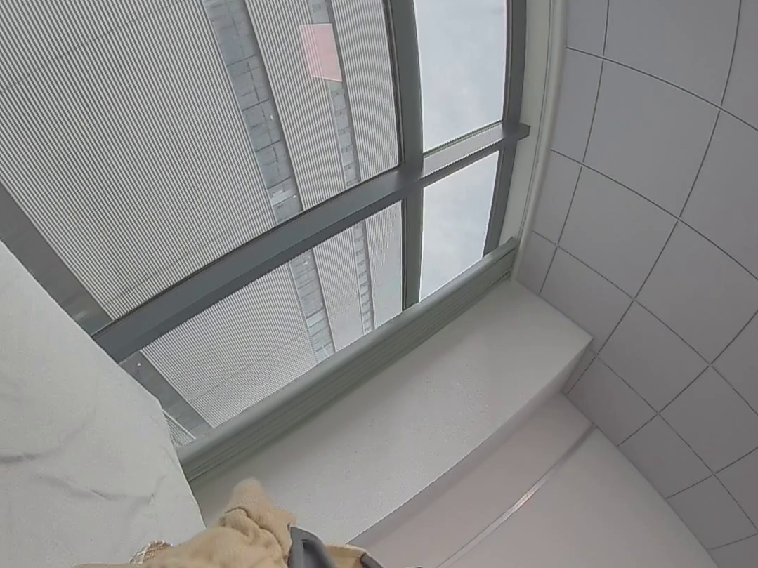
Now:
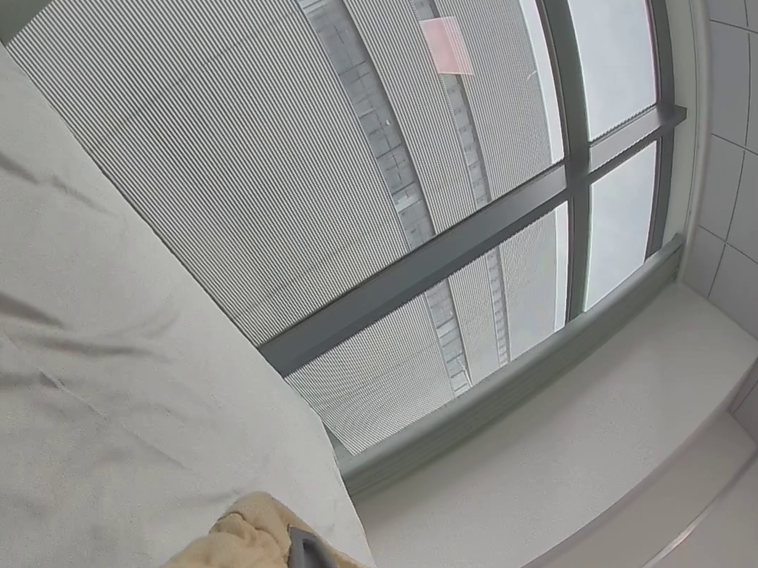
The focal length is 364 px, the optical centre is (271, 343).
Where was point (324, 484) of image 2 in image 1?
[151, 460]
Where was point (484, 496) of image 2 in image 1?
[324, 470]
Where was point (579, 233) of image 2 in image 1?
[412, 234]
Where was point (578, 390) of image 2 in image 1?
[411, 373]
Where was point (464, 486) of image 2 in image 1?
[305, 462]
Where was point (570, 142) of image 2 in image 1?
[405, 152]
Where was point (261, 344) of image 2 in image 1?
[98, 329]
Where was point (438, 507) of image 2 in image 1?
[282, 483]
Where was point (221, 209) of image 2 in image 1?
[55, 199]
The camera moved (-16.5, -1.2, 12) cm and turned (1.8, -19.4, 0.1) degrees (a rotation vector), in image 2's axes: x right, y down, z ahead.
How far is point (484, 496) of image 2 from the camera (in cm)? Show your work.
In image 1: (324, 470)
Lens distortion: too large to triangulate
Estimated depth ≈ 168.7 cm
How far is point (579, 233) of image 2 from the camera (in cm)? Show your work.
In image 1: (412, 234)
Lens distortion: too large to triangulate
Estimated depth ≈ 144.1 cm
